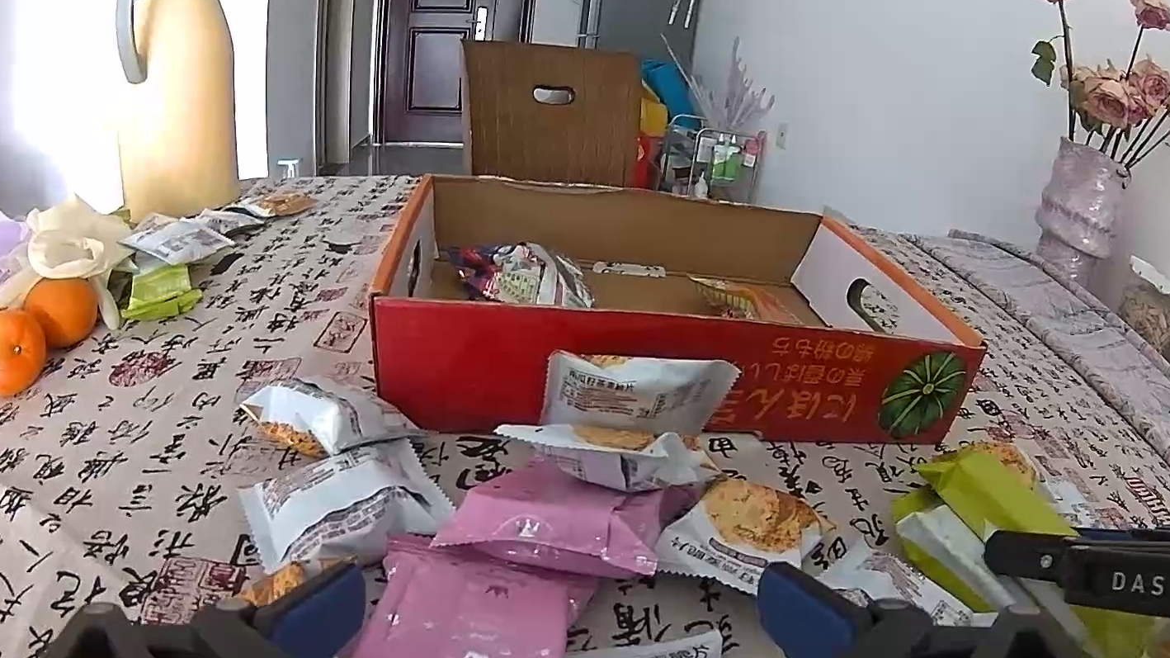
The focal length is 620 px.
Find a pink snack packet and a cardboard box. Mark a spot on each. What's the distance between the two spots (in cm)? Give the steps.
Pink snack packet: pixel (537, 516), depth ≈ 19.6 cm
Cardboard box: pixel (459, 363), depth ≈ 26.5 cm
Difference in the image plane ≈ 6.6 cm
Depth difference = 26.5 − 19.6 = 6.9 cm
Total distance = √(difference in the image plane² + depth difference²) = √(6.6² + 6.9²) = 9.5 cm
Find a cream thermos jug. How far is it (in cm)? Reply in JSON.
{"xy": [176, 43], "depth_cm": 43.4}
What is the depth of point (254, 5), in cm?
196.7
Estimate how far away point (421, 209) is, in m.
0.380
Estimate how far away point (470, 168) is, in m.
1.140
